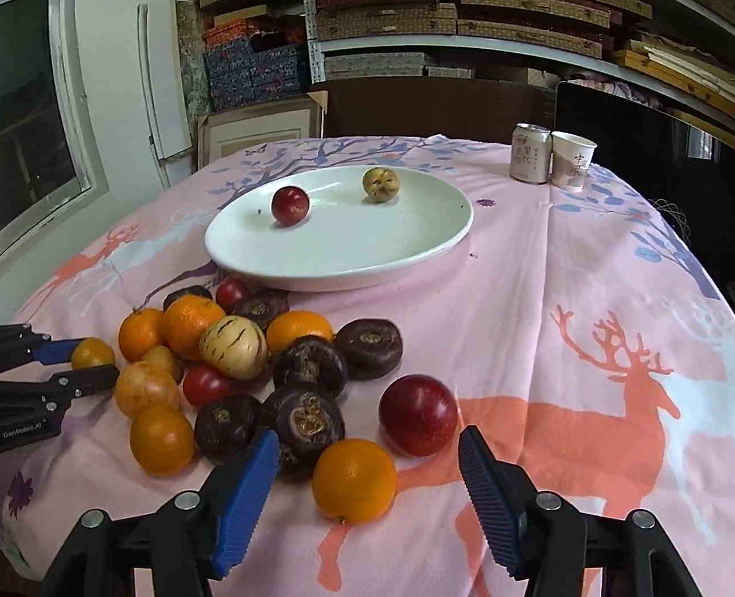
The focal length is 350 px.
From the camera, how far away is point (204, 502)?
0.066 meters

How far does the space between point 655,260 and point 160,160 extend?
1738mm

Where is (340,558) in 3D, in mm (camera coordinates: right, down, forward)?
(-11, 105, 113)

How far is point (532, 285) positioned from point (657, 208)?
118.5 centimetres

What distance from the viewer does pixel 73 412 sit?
0.181 metres

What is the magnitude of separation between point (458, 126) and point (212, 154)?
1087mm

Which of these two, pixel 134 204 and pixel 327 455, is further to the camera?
pixel 134 204

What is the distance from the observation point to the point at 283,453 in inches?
5.56

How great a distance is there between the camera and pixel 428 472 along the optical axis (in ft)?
0.483

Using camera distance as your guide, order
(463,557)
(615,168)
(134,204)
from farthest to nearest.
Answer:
(134,204) > (615,168) > (463,557)

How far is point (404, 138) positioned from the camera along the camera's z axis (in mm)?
693

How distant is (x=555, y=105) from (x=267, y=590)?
1.335 m

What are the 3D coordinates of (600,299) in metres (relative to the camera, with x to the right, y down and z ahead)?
(0.193, -0.005, 0.244)

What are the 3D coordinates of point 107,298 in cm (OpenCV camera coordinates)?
(-27.7, -1.0, 29.8)

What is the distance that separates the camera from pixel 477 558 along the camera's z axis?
109 mm

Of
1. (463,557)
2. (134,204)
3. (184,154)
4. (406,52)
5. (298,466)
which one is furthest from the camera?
(184,154)

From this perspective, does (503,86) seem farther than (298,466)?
Yes

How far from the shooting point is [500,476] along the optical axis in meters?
0.078

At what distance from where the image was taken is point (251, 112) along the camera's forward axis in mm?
1330

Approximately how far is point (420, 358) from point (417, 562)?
0.123m

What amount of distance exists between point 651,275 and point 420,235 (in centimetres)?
24.3

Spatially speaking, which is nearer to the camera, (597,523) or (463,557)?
(597,523)

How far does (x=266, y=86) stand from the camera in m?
1.359
